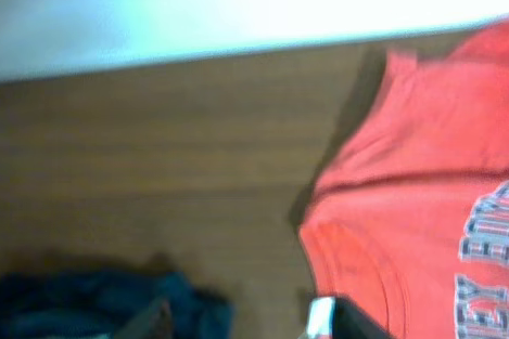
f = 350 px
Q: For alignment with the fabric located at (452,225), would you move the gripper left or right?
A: right
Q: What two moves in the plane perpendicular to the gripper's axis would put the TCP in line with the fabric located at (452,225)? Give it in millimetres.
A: 189 mm right; 105 mm down
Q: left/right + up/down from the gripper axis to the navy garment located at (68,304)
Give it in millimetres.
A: 175 mm left; 172 mm down
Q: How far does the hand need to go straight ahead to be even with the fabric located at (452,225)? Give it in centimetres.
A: ~21.4 cm
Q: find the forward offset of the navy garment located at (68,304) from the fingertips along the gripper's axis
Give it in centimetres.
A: ~18.0 cm
